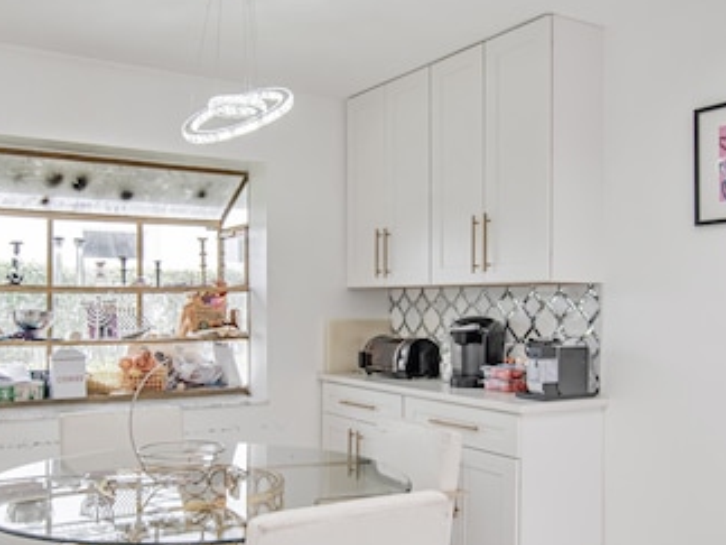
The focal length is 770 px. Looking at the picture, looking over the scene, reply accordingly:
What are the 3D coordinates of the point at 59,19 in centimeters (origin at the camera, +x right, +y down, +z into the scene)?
(-124, -103, 313)

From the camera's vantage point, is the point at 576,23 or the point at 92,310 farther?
the point at 92,310

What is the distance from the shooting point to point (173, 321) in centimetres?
414

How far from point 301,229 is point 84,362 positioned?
135cm

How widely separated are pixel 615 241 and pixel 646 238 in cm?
15

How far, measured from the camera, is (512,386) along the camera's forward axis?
341 centimetres

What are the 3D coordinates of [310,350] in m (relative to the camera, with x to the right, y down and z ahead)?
(-0.30, 0.44, 4.25)

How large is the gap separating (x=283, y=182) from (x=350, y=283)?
2.23 ft

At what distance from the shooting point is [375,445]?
9.98 feet

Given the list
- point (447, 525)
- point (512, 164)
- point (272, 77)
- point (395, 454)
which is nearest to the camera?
point (447, 525)

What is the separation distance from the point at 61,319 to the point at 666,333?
2.82m

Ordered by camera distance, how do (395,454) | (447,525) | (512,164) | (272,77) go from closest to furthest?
(447,525), (395,454), (512,164), (272,77)

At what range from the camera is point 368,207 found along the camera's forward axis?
4219 mm

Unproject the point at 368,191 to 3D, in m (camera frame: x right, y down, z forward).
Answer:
(0.03, -0.44, 4.23)

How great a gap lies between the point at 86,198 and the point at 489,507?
250cm

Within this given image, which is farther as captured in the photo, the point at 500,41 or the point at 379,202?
the point at 379,202

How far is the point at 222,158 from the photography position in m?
4.07

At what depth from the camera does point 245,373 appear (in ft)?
14.1

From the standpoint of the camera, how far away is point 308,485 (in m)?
2.44

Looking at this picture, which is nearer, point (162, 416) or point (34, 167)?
point (162, 416)

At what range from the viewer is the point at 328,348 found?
4302 mm

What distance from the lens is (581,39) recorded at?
10.7 feet

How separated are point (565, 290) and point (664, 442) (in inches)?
30.9
